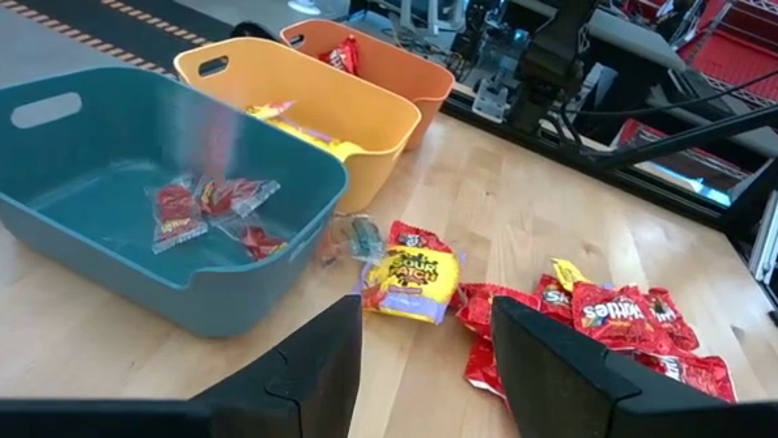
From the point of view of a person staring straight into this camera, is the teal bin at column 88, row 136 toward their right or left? right
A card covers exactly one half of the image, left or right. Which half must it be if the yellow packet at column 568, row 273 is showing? left
